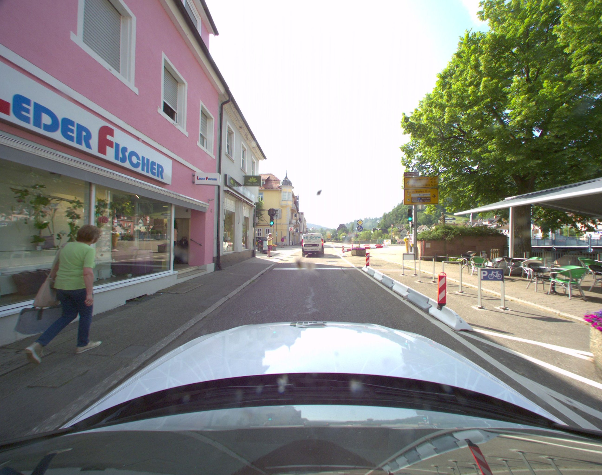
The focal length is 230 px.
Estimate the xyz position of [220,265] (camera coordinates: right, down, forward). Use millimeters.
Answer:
(-3653, 1257, 9694)

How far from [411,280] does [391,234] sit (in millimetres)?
33408

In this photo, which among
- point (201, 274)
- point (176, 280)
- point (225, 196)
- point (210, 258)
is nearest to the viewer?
point (176, 280)

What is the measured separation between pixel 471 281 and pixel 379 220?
35.2 metres

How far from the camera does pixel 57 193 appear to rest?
15.0 ft

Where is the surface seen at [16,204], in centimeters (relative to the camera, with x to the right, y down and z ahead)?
(-494, -54, 385)

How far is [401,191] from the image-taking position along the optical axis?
15599 mm

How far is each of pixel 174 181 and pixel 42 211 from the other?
9.76 feet

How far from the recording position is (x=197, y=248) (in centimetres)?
873

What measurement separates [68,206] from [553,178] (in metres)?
18.4

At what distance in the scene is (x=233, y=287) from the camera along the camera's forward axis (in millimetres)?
6666

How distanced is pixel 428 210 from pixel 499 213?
4208mm

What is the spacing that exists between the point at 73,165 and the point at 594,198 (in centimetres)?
1485

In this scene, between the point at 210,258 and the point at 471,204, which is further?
the point at 471,204

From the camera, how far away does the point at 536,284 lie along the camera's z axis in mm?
7464

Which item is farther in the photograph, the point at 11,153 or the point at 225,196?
the point at 225,196

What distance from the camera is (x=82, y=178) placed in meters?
3.93

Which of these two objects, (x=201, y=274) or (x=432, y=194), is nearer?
(x=201, y=274)

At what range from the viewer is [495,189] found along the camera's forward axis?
1279cm

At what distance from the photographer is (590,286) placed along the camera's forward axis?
7.43 metres

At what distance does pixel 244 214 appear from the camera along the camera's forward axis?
13.5 metres

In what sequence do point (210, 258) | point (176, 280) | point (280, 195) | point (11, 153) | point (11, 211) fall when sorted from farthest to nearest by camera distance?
point (280, 195), point (210, 258), point (176, 280), point (11, 211), point (11, 153)

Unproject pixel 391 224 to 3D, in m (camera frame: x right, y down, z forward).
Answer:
(14.89, -2.00, 38.84)
